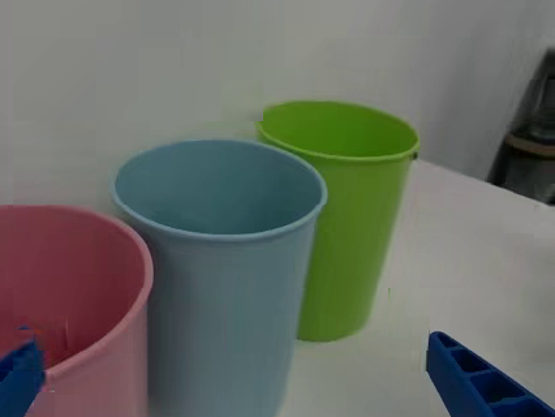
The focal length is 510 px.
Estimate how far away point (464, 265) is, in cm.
69.9
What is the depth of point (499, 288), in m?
0.657
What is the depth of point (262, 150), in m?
0.456
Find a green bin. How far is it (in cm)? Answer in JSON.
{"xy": [365, 166], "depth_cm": 44.7}
